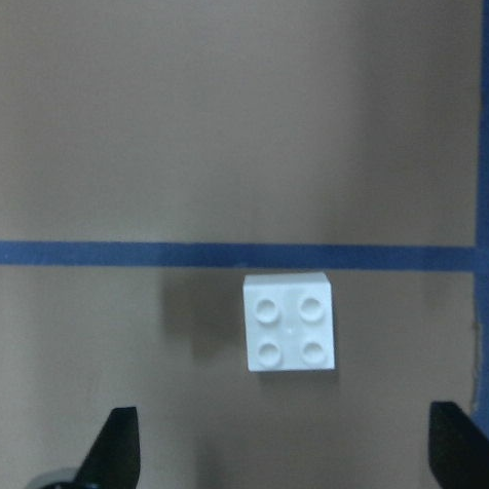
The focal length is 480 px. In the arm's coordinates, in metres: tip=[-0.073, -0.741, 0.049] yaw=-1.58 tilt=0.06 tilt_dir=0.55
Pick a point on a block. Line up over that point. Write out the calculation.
Block: pixel (289, 336)
Going straight down, the gripper lands at: (276, 372)
Error right in the picture ≈ 0.004 m
Error up in the picture ≈ 0.022 m
Picture right, in the arm's axes = (cos(yaw), sin(yaw)) = (cos(-1.58), sin(-1.58)) = (-0.009, -1.000)
Picture up, in the arm's axes = (-sin(yaw), cos(yaw)) = (1.000, -0.009)
Move = error right × picture right + error up × picture up = 0.004 × (-0.009, -1.000) + 0.022 × (1.000, -0.009) = (0.022, -0.004) m
New position = tip + move = (-0.073, -0.741) + (0.022, -0.004) = (-0.051, -0.745) m
Length of the move = √(0.022² + (-0.004)²) = 0.022 m
Lined up to begin with (within 0.02 m)? 0.022 ≥ 0.02, so no
